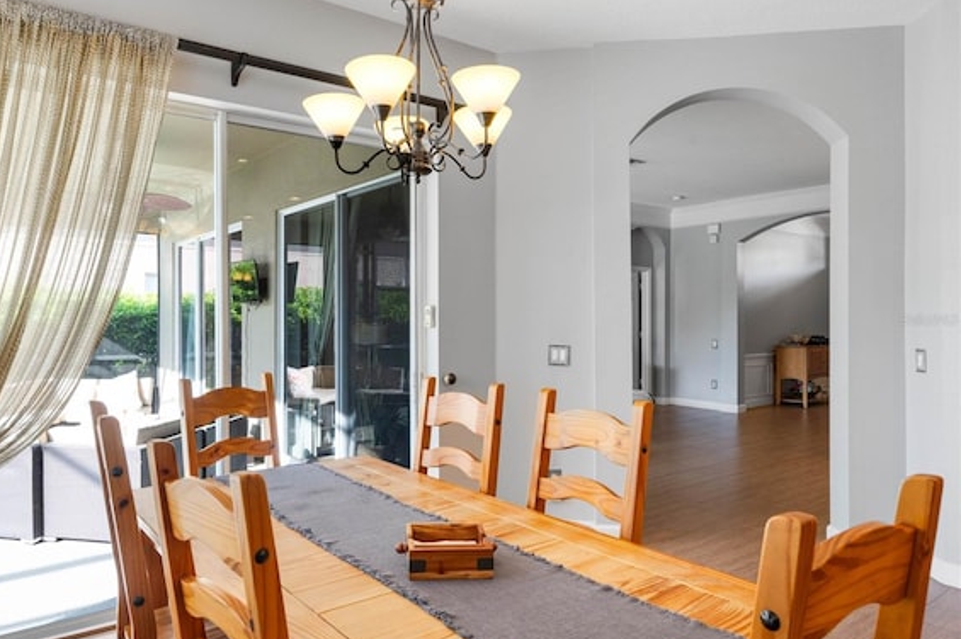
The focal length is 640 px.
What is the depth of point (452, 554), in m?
1.345
